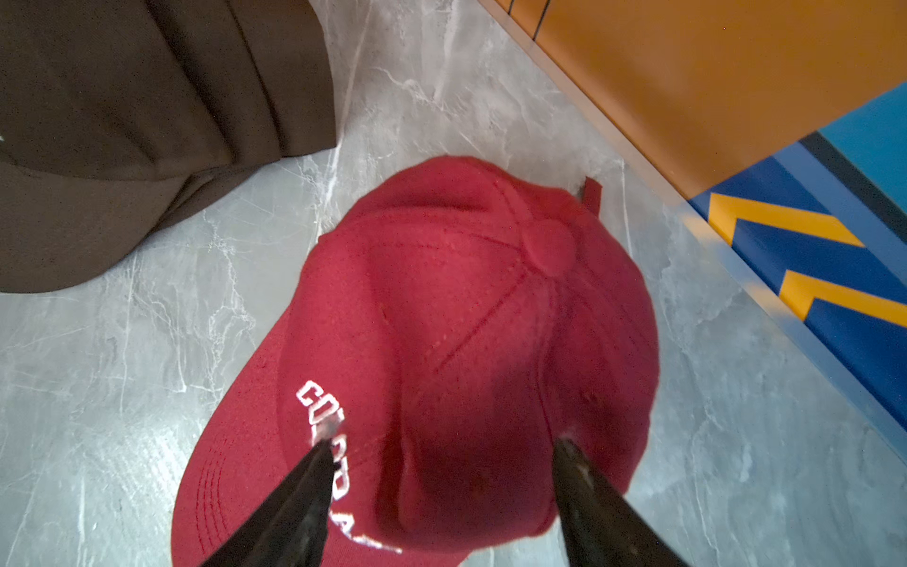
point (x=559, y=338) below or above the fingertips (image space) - Above.
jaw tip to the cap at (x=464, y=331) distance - 1.4 inches.
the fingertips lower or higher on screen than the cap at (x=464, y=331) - Lower.
